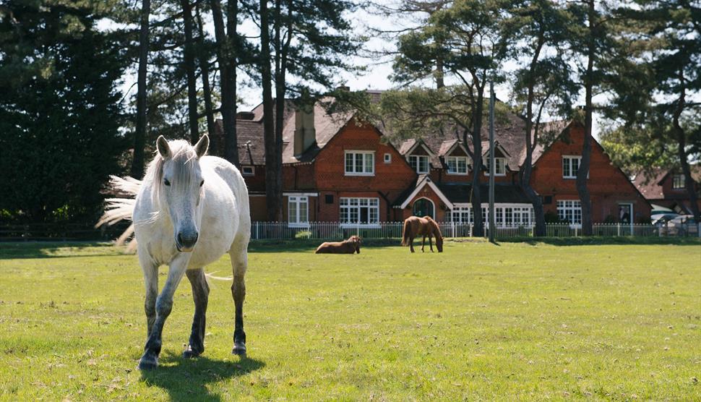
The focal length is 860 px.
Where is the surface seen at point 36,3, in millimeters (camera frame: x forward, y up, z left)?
(40781, 9371, 14942)

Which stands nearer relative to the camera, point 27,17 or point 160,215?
point 160,215

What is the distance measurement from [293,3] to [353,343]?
125 ft

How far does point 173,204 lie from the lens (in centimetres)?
809

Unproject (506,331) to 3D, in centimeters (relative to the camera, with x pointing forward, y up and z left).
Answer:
(1153, -176, -211)

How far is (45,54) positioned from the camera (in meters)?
42.2

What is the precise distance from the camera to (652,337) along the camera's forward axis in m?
11.2

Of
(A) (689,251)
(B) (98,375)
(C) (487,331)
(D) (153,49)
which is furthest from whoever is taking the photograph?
(D) (153,49)

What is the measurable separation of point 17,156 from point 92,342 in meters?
36.0

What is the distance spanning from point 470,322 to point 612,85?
45.0m

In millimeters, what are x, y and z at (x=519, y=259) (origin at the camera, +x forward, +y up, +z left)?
(31812, -2159, -6291)

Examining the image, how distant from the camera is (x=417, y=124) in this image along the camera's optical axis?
5375 centimetres

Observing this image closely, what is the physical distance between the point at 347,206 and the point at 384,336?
48219 mm

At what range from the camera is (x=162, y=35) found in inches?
1885

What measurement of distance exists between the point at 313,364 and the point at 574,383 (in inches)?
103

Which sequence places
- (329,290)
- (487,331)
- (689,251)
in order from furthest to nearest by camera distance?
(689,251) > (329,290) > (487,331)

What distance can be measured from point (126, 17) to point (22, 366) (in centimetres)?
3733

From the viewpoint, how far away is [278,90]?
46.7 m

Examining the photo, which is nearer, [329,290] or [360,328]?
[360,328]

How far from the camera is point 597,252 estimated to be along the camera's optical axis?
3781cm

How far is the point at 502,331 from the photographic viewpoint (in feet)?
37.8

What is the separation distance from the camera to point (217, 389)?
304 inches

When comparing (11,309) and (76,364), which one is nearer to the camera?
(76,364)
